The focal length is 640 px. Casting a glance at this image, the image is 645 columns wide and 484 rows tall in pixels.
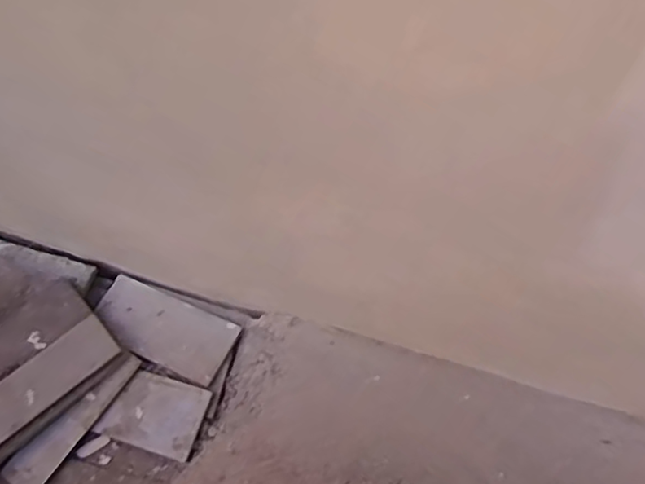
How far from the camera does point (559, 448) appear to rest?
0.73 metres

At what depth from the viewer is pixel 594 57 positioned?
0.37 meters

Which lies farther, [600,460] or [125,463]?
[125,463]

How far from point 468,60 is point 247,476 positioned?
0.56m

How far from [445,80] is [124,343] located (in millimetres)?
607

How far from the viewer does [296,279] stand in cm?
73.3

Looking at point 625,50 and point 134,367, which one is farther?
point 134,367

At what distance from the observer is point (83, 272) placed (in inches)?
35.67

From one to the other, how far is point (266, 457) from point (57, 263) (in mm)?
403

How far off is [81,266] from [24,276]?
0.07m

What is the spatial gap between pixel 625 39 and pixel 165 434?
0.67m

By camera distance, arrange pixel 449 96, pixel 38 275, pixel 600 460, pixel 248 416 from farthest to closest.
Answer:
1. pixel 38 275
2. pixel 248 416
3. pixel 600 460
4. pixel 449 96

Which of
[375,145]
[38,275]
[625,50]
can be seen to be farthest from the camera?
[38,275]

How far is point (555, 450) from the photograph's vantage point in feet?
2.39

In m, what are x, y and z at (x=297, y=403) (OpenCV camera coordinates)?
(-0.030, 0.199, 0.790)

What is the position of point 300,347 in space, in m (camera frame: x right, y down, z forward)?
(-0.027, 0.135, 0.820)

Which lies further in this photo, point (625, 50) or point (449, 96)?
point (449, 96)

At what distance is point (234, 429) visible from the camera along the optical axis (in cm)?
79.4

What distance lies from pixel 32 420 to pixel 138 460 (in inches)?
5.39

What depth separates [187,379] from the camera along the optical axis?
825 mm

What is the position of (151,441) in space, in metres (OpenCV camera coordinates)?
(-0.208, 0.243, 0.796)

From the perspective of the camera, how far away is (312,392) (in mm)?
793

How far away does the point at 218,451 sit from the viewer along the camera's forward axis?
0.78m
